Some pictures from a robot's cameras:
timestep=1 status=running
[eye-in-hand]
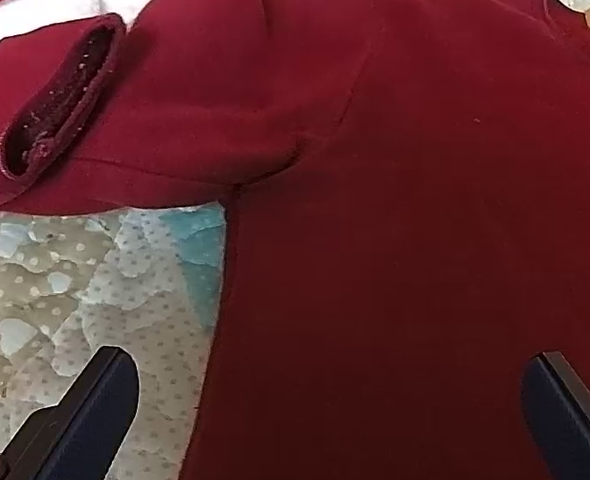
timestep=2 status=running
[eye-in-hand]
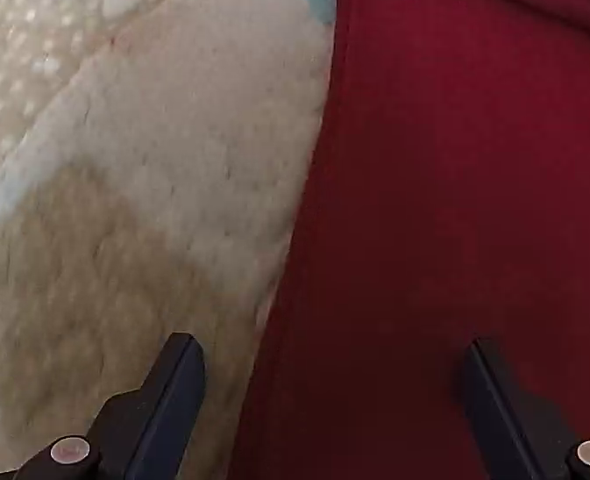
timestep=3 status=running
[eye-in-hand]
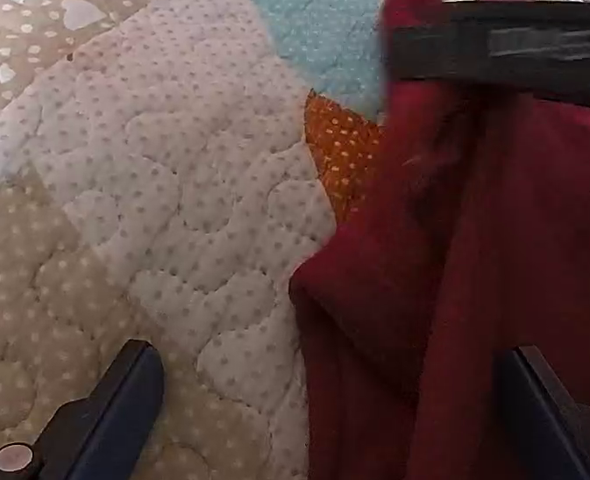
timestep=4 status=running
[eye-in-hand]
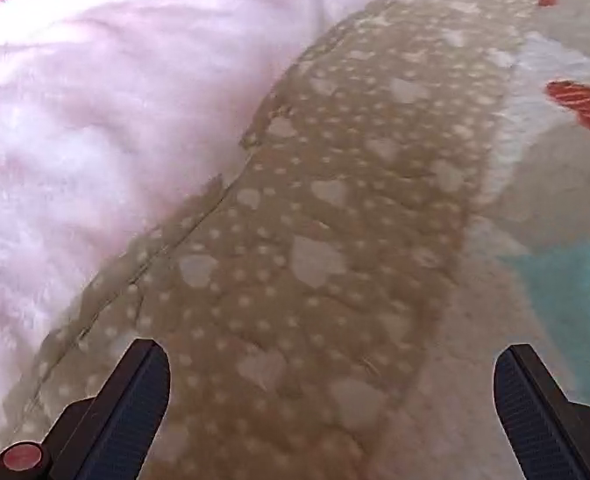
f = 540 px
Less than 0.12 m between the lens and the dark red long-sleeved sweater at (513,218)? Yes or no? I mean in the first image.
no

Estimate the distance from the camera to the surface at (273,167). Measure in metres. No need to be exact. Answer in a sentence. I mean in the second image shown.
From the lens, the surface at (273,167) is about 0.14 m away.

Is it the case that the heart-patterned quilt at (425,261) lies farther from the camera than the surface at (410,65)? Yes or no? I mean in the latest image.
no

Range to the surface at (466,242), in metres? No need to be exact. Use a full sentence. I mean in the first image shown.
The distance between the camera and the surface at (466,242) comes out to 0.18 m.

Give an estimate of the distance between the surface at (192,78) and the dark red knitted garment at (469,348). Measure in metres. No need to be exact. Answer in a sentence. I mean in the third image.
The estimated distance from the dark red knitted garment at (469,348) to the surface at (192,78) is 0.11 m.

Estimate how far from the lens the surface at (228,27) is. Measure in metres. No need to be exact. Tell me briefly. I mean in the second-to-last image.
The surface at (228,27) is at a depth of 0.18 m.

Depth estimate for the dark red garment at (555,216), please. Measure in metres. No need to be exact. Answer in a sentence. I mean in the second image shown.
Seen from the camera, the dark red garment at (555,216) lies at a depth of 0.15 m.

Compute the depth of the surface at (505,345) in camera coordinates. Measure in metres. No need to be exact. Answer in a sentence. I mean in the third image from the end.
The estimated depth of the surface at (505,345) from the camera is 0.13 m.

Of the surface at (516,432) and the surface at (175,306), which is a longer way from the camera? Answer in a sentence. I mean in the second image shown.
Between the surface at (516,432) and the surface at (175,306), the more distant from the lens is the surface at (175,306).

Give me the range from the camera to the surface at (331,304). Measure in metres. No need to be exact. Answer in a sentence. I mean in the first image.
By my estimate, the surface at (331,304) is 0.17 m from the camera.

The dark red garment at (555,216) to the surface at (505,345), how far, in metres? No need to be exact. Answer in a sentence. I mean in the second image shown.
The surface at (505,345) lies at a distance from the dark red garment at (555,216) of about 0.05 m.

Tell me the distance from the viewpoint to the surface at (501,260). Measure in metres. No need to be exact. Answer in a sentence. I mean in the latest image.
Measured from the camera, the surface at (501,260) is 0.14 m away.

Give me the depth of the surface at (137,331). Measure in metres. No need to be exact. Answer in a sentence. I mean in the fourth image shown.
The z-distance from the camera to the surface at (137,331) is 0.13 m.

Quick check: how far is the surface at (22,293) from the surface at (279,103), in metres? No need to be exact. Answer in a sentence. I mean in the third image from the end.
The surface at (22,293) and the surface at (279,103) are 0.09 m apart.

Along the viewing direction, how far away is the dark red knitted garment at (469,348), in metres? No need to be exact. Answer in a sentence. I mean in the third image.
Seen from the camera, the dark red knitted garment at (469,348) lies at a depth of 0.11 m.

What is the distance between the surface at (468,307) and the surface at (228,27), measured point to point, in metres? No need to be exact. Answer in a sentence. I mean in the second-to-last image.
The straight-line distance between the surface at (468,307) and the surface at (228,27) is 0.13 m.

